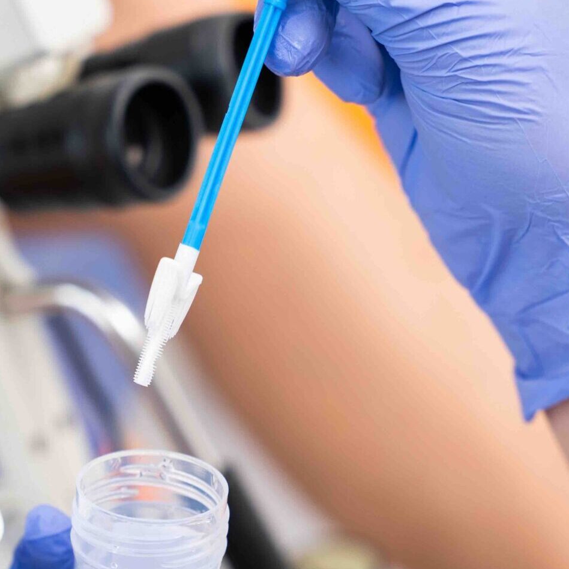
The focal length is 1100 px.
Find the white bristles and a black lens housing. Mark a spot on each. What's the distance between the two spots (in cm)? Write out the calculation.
White bristles: at (167, 308), depth ≈ 24.6 cm
Black lens housing: at (96, 144), depth ≈ 27.5 cm
Offset in the image plane ≈ 4.6 cm
Depth offset = 27.5 - 24.6 = 2.9 cm
Straight-line distance = sqrt(offset in the image plane^2 + depth offset^2) = sqrt(4.6^2 + 2.9^2) = 5.4 cm
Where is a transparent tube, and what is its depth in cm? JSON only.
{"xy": [150, 531], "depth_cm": 22.9}
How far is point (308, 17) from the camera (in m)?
0.257
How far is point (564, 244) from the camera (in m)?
0.274
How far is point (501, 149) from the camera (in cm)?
26.0
